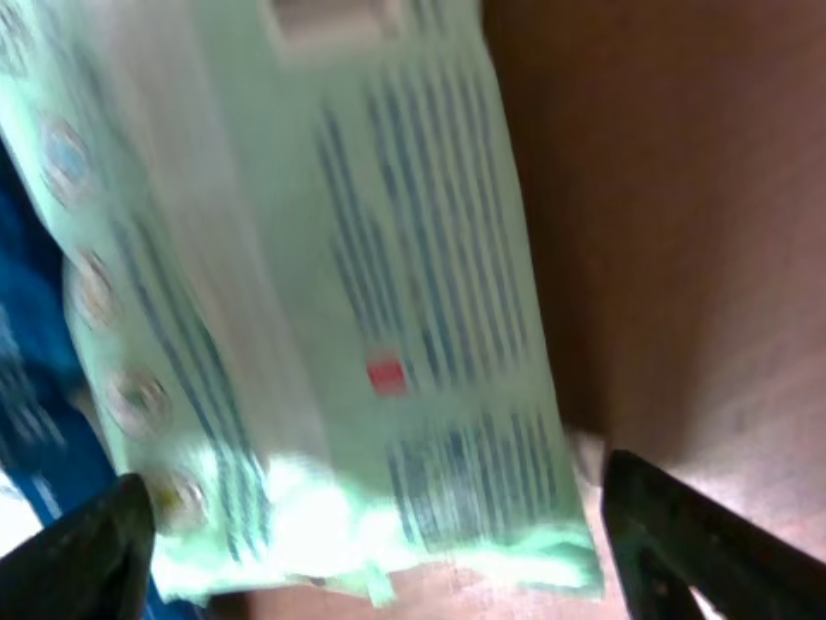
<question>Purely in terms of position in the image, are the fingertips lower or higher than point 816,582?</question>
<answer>higher</answer>
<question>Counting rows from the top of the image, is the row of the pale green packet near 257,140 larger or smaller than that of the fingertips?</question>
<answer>smaller</answer>
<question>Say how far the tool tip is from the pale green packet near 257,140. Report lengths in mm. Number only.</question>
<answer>62</answer>
